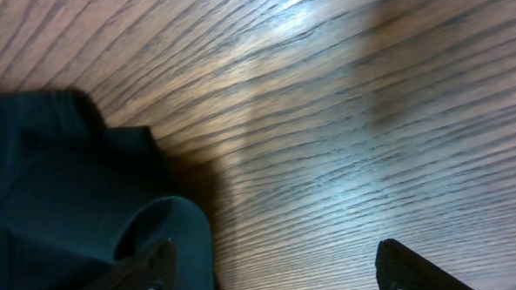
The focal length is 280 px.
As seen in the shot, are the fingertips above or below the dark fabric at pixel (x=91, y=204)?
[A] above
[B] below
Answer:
[B]
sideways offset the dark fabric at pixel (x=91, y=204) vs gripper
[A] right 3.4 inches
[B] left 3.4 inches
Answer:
[B]
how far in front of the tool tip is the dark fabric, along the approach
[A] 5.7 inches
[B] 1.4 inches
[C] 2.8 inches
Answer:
[B]
